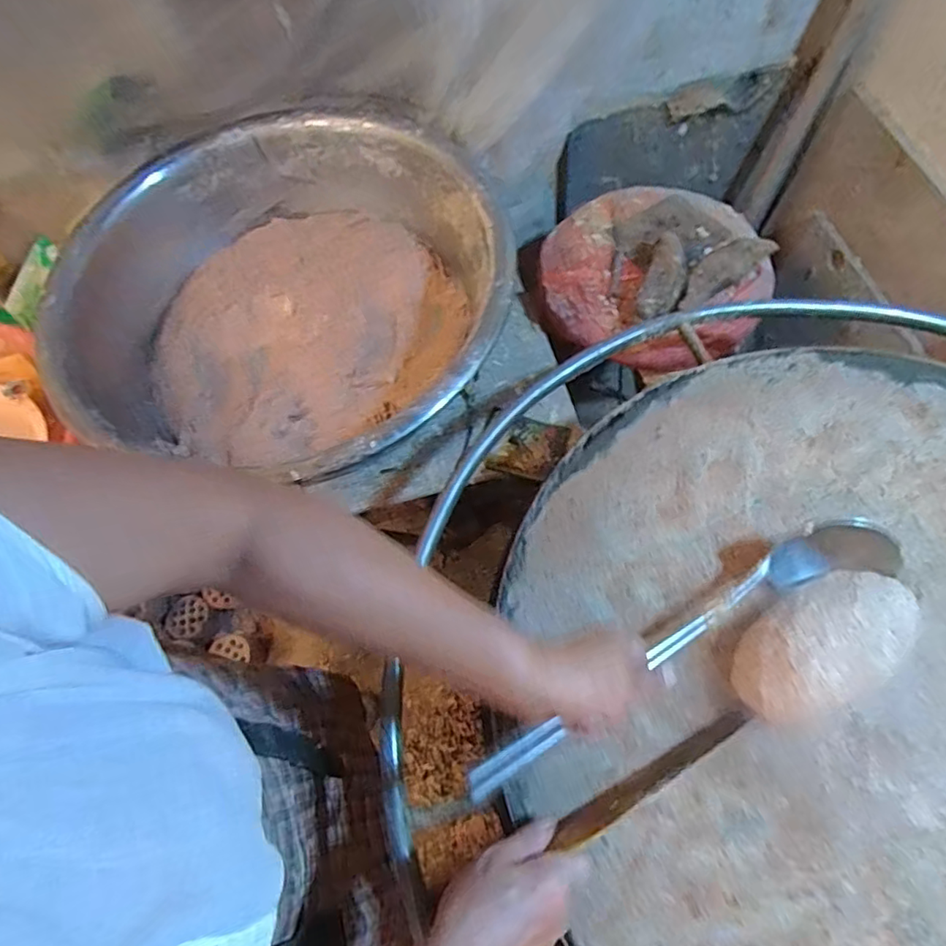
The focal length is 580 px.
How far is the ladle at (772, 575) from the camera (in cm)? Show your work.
Edge pixels: (465, 782), (898, 544)
Physical span ≈ 38.1 cm
Span in pixels = sqrt((898 - 465)^2 + (782 - 544)^2) = 494 px
Distance from the camera = focal length * physical span / span in pixels = 580 * 38.1 / 494 = 44.7 cm
